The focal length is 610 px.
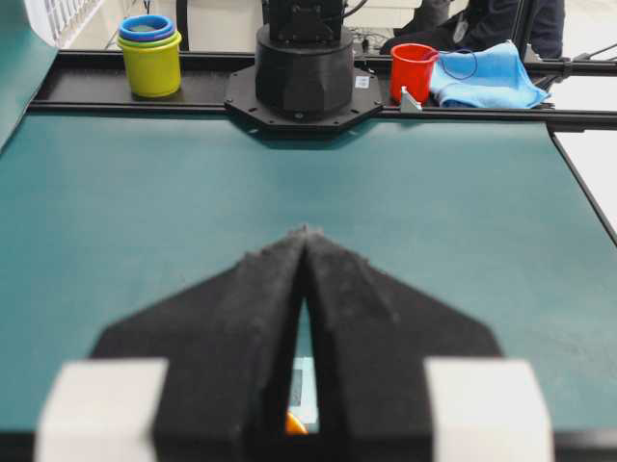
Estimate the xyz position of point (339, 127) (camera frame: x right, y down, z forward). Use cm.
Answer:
(4.8, -11.3, 69.5)

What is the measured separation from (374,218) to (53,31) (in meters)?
0.598

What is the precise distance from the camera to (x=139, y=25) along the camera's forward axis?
0.775 meters

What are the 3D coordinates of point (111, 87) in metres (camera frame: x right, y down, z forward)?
(-0.250, -0.188, 0.823)

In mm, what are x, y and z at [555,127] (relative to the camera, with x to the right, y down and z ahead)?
(316, -122, 748)

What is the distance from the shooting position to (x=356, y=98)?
745mm

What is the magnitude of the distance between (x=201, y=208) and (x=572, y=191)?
385 millimetres

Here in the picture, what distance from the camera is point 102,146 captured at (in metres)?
0.705

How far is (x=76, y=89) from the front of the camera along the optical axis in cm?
81.1

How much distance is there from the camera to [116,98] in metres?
0.791

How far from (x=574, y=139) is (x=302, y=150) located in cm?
32.9

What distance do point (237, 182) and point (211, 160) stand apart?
0.058 m

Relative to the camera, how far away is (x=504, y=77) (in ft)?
2.668

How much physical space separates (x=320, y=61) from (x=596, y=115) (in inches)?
13.77

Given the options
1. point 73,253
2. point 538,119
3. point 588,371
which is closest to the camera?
point 588,371

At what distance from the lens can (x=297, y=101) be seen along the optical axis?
2.251 feet

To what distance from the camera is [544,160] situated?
27.33 inches

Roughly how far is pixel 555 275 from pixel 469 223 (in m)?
0.095

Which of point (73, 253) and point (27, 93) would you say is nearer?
point (73, 253)

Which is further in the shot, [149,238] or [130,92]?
[130,92]

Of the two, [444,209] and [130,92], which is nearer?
[444,209]

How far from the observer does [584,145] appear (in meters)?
0.723

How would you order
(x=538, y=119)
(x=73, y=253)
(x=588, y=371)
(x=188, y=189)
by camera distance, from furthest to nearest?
(x=538, y=119)
(x=188, y=189)
(x=73, y=253)
(x=588, y=371)
